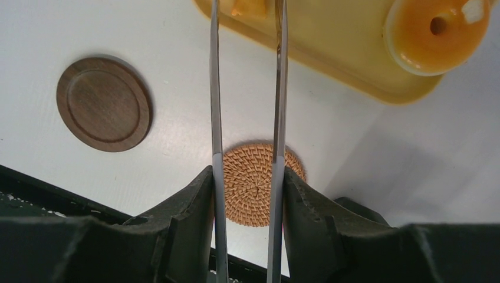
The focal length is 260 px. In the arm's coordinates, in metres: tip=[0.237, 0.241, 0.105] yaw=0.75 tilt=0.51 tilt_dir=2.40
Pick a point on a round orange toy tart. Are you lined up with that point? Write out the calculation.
Round orange toy tart: pixel (434, 29)
Going straight down, the gripper lands at: (254, 120)
Error right in the picture ≈ 0.132 m
Error up in the picture ≈ 0.080 m
Picture right, in the arm's axes = (cos(yaw), sin(yaw)) = (cos(0.75), sin(0.75)) = (0.732, 0.682)
Picture up, in the arm's axes = (-sin(yaw), cos(yaw)) = (-0.682, 0.732)
Move = error right · picture right + error up · picture up = 0.132 · (0.732, 0.682) + 0.080 · (-0.682, 0.732) = (0.042, 0.149) m
Goal = tip + move = (0.237, 0.241) + (0.042, 0.149) = (0.279, 0.390) m
Distance to move = √(0.042² + 0.149²) = 0.155 m
Lined up (within 0.02 m)? 0.155 ≥ 0.02, so no
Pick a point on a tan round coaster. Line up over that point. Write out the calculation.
Tan round coaster: pixel (249, 158)
Going straight down, the gripper lands at: (254, 120)
Error right in the picture ≈ -0.005 m
Error up in the picture ≈ -0.036 m
Picture right, in the arm's axes = (cos(yaw), sin(yaw)) = (cos(0.75), sin(0.75)) = (0.732, 0.682)
Picture up, in the arm's axes = (-sin(yaw), cos(yaw)) = (-0.682, 0.732)
Move = error right · picture right + error up · picture up = -0.005 · (0.732, 0.682) + (-0.036) · (-0.682, 0.732) = (0.021, -0.030) m
Goal = tip + move = (0.237, 0.241) + (0.021, -0.030) = (0.258, 0.211) m
Distance to move = √(0.021² + (-0.030)²) = 0.037 m
Lined up before the move (within 0.02 m)? 0.037 ≥ 0.02, so no
